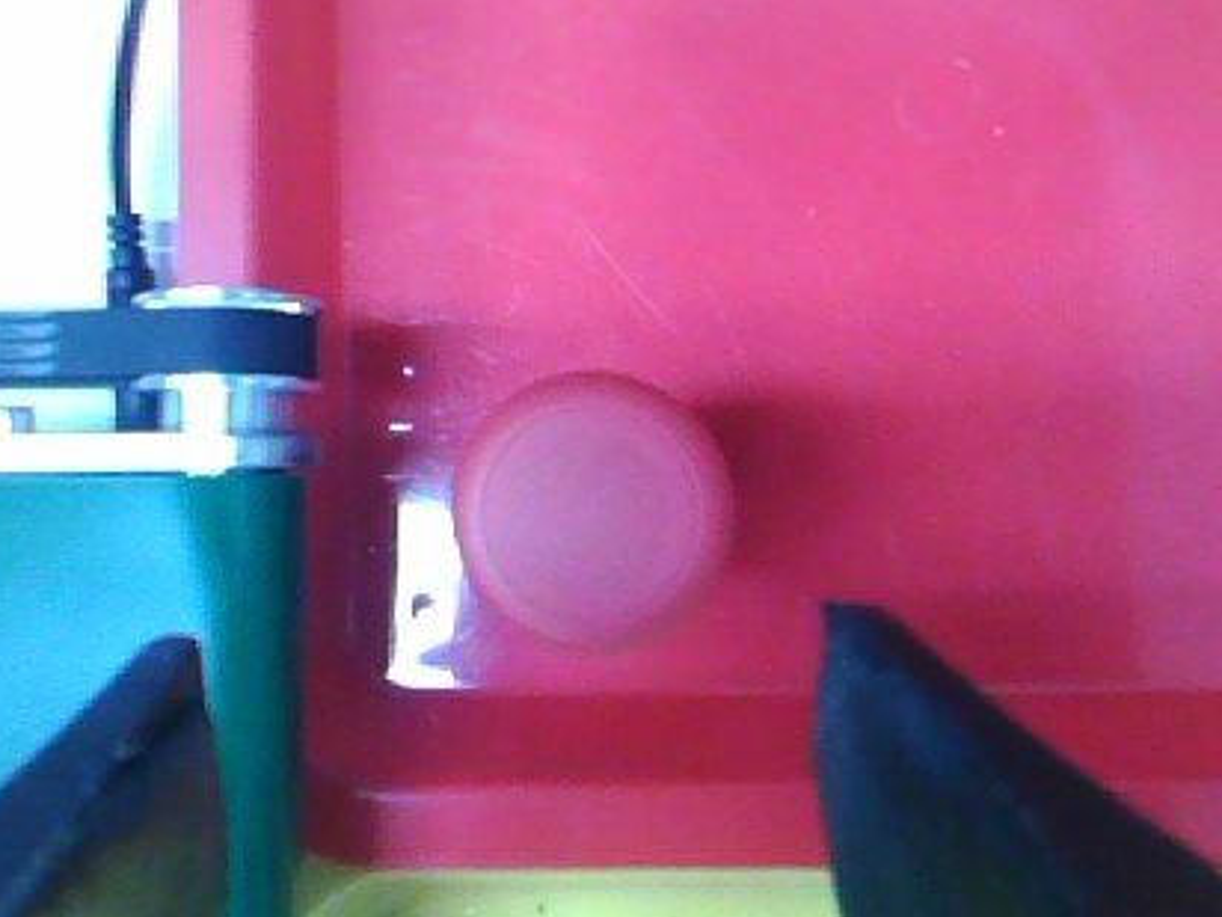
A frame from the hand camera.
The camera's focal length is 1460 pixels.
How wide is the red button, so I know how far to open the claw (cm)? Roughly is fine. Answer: 4
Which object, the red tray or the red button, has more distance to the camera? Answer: red tray
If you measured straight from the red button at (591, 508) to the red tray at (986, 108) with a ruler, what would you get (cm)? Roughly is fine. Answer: 13
